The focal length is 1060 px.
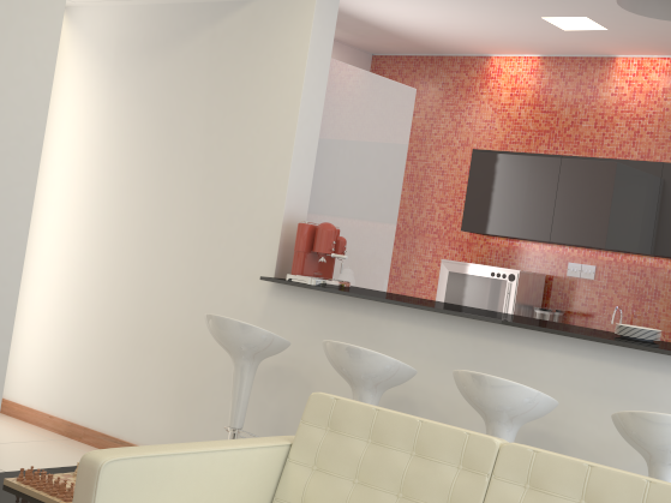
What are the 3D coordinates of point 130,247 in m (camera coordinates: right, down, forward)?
(-1.25, -0.02, 6.62)

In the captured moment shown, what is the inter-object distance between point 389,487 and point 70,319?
4.01 m

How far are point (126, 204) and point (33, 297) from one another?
1.06 meters

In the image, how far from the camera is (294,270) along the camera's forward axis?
565 cm

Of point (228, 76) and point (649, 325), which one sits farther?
point (649, 325)

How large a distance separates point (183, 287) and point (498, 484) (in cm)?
344

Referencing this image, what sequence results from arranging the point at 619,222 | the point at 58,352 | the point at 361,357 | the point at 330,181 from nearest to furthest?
the point at 361,357
the point at 330,181
the point at 58,352
the point at 619,222

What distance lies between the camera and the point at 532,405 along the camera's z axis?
4242 mm

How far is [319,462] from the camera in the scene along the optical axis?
3.59 meters

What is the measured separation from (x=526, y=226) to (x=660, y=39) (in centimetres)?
170

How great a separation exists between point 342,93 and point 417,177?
114 inches

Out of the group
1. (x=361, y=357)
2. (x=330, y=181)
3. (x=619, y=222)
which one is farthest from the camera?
(x=619, y=222)

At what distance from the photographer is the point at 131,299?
6570mm

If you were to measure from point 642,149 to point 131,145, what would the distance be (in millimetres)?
3733

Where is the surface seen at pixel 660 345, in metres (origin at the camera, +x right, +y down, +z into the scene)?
(1.42, 0.41, 4.58)

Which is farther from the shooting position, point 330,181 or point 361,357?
point 330,181

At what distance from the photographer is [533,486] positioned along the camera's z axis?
3.11 meters

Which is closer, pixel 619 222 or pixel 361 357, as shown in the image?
pixel 361 357

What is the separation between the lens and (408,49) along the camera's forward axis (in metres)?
9.11

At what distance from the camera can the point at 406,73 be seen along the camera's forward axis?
9.31m

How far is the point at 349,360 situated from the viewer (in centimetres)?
472

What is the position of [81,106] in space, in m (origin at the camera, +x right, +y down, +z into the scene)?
(-1.67, -0.96, 7.08)

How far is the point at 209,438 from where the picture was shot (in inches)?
237
